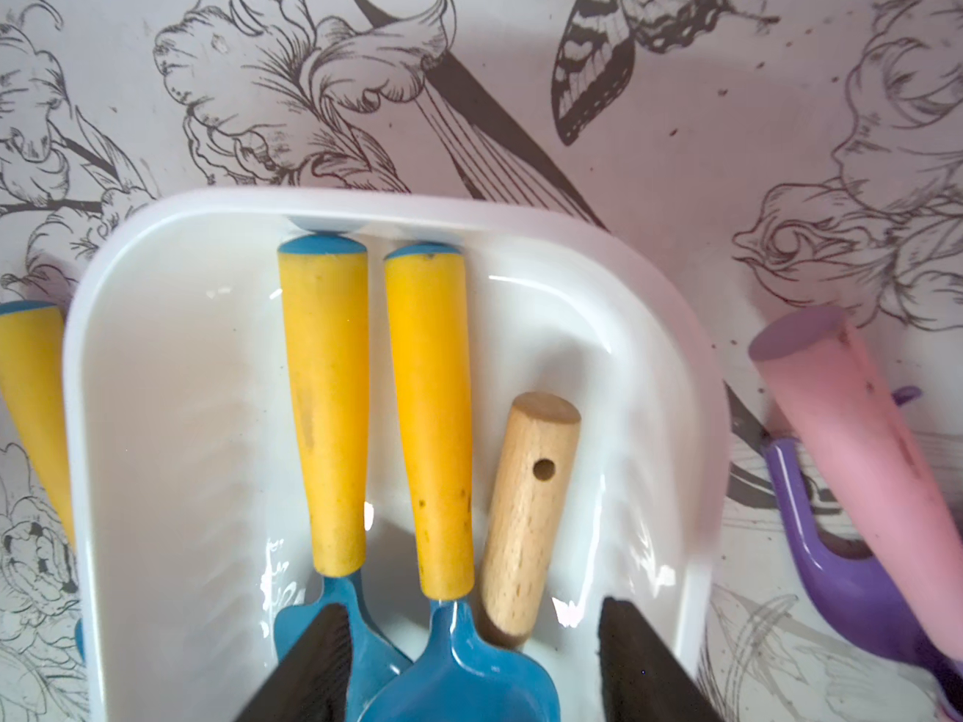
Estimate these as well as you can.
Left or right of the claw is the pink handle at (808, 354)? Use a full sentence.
The pink handle at (808, 354) lies to the gripper's right.
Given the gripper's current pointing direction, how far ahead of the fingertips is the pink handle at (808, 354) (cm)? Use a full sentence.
Only counting the approach direction, the pink handle at (808, 354) is forward of the fingertip plane by 5.0 centimeters.
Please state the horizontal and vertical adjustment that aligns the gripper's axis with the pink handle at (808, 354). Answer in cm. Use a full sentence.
Aligning the claw with the pink handle at (808, 354) in the gripper's frame takes 8.3 centimeters to the right and 3.1 centimeters up.
